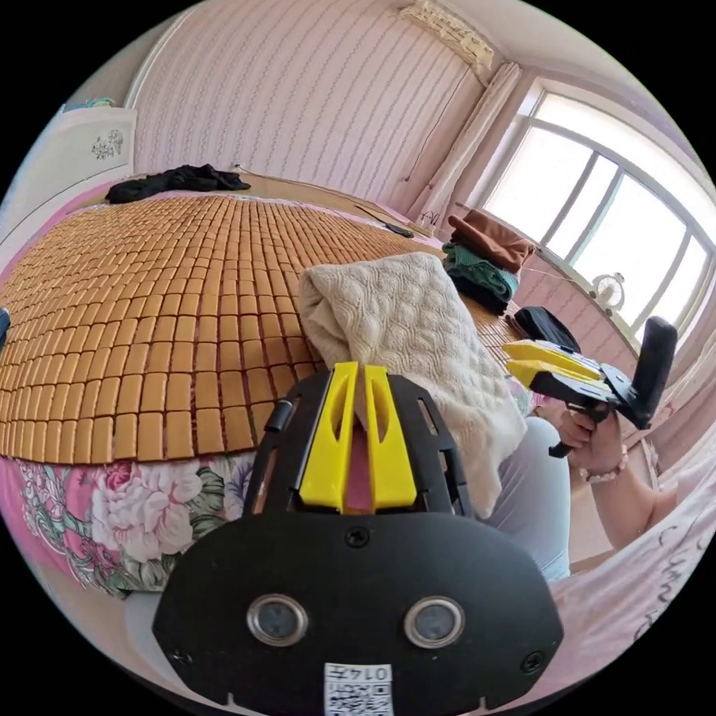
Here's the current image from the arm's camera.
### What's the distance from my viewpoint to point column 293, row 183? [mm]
Approximately 1404 mm.

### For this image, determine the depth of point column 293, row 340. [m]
Roughly 0.284 m from the viewpoint.

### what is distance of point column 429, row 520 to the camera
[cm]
The camera is 4.7 cm from point column 429, row 520.

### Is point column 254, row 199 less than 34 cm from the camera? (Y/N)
N

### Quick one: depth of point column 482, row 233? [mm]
Somewhere near 746 mm.

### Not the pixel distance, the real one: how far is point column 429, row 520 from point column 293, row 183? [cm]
~204.2 cm

